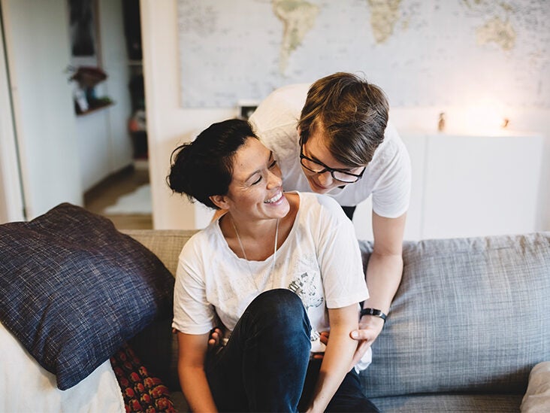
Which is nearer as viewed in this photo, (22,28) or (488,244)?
(488,244)

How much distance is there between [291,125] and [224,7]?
2.01m

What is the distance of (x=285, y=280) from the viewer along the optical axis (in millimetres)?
1435

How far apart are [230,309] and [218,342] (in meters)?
0.10

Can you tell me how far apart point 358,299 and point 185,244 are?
485 millimetres

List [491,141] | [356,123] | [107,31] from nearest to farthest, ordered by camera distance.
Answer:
1. [356,123]
2. [491,141]
3. [107,31]

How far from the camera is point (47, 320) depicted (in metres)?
1.33

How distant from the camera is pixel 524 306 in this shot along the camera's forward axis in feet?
5.13

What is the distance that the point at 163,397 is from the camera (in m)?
1.48

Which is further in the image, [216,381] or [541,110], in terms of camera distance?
[541,110]

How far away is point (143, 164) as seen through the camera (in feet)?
20.5

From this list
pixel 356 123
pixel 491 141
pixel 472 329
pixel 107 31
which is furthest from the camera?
pixel 107 31

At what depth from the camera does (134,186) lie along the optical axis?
5.45 metres

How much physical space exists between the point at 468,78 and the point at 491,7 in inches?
15.8

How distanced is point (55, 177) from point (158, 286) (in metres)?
2.69

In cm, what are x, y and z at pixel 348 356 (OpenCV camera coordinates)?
(17, 36, 141)

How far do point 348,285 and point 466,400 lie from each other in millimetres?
473

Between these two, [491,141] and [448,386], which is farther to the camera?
[491,141]

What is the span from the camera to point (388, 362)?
1.56 m

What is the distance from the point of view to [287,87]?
6.20 ft

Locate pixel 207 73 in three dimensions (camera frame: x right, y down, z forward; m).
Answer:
(-0.39, -0.77, 3.42)

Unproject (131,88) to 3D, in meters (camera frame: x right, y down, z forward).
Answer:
(-1.50, -1.24, 6.22)

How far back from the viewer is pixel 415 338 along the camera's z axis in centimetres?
156
